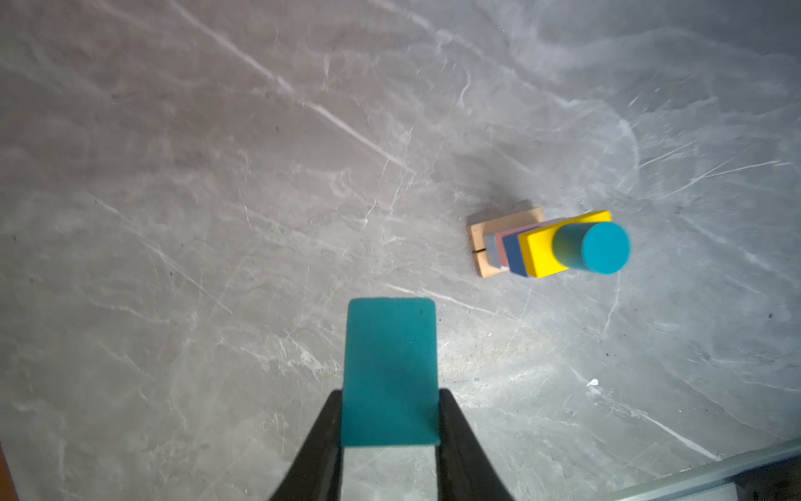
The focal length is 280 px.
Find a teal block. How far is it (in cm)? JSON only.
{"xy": [390, 387], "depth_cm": 8.6}
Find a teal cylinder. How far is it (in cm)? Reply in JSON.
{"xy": [590, 246], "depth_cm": 16.7}
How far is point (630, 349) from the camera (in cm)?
31.0
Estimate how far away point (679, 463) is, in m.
0.317
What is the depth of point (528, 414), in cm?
31.0
